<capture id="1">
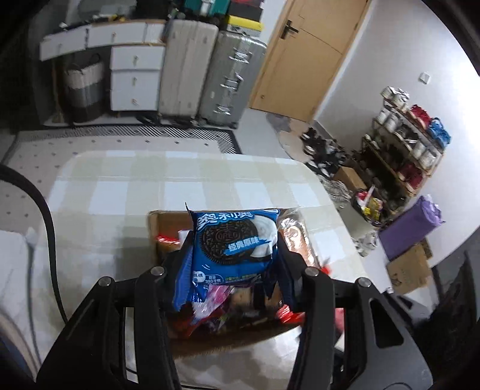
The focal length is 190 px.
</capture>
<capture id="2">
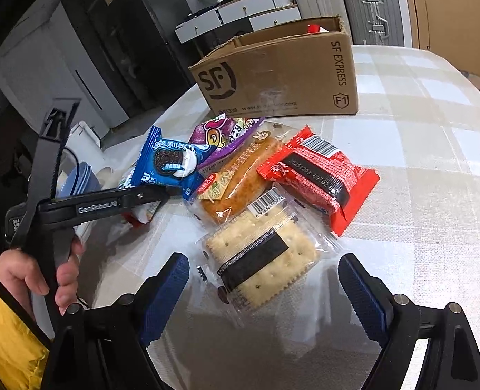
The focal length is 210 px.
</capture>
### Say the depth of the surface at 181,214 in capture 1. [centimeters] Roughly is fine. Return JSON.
{"value_cm": 22}

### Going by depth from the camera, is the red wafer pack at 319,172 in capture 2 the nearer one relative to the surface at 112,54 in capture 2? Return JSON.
{"value": true}

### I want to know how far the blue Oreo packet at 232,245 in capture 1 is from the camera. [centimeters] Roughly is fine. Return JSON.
{"value_cm": 9}

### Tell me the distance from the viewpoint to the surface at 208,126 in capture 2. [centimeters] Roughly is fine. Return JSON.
{"value_cm": 23}

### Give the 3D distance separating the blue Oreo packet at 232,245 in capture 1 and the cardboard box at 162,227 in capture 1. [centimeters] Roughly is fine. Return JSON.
{"value_cm": 15}

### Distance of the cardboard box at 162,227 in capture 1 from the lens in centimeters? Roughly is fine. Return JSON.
{"value_cm": 22}

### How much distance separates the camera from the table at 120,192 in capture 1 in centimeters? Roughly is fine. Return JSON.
{"value_cm": 32}

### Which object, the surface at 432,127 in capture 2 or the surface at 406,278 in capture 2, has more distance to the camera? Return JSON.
{"value": "surface at 432,127 in capture 2"}

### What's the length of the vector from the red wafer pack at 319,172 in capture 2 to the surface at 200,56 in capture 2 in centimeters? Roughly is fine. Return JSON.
{"value_cm": 199}

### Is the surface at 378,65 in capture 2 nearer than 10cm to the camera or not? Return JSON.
{"value": false}

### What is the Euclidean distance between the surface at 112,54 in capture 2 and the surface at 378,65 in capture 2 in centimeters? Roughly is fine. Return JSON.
{"value_cm": 277}

